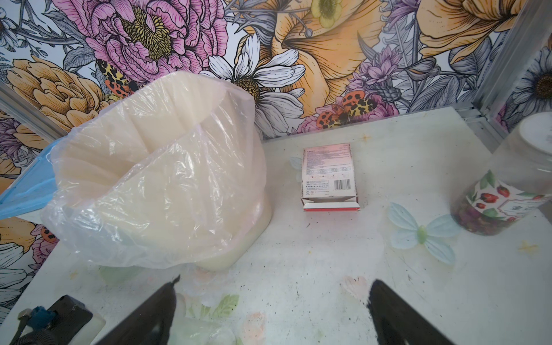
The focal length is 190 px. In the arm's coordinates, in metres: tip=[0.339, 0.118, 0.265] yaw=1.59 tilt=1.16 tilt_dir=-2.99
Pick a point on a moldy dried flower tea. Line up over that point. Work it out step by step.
Moldy dried flower tea: pixel (477, 218)
Going straight down, the gripper lands at: (320, 327)
Error right in the picture: about 0.247 m
Error up in the picture: about 0.120 m
Picture right, in the arm's axes = (cos(yaw), sin(yaw)) = (cos(1.59), sin(1.59)) = (-0.019, 1.000)
Picture up, in the arm's axes = (-sin(yaw), cos(yaw)) = (-1.000, -0.019)
Move = error right * picture right + error up * picture up = 0.247 * (-0.019, 1.000) + 0.120 * (-1.000, -0.019) = (-0.125, 0.245) m
Target = tip + move = (0.339, 0.118) + (-0.125, 0.245) = (0.214, 0.363) m
Distance to move = sqrt((-0.125)^2 + 0.245^2) = 0.275 m
Already lined up (within 0.02 m)? 0.275 >= 0.02, so no
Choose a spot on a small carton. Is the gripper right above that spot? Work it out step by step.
Small carton: pixel (329, 176)
Going straight down, the gripper lands at: (320, 327)
Error right in the picture: about 0.053 m
Error up in the picture: about 0.225 m
Picture right, in the arm's axes = (cos(yaw), sin(yaw)) = (cos(1.59), sin(1.59)) = (-0.019, 1.000)
Picture up, in the arm's axes = (-sin(yaw), cos(yaw)) = (-1.000, -0.019)
Move = error right * picture right + error up * picture up = 0.053 * (-0.019, 1.000) + 0.225 * (-1.000, -0.019) = (-0.226, 0.049) m
Target = tip + move = (0.339, 0.118) + (-0.226, 0.049) = (0.113, 0.167) m
Distance to move = sqrt((-0.226)^2 + 0.049^2) = 0.231 m
Lined up (within 0.02 m)? 0.231 >= 0.02, so no
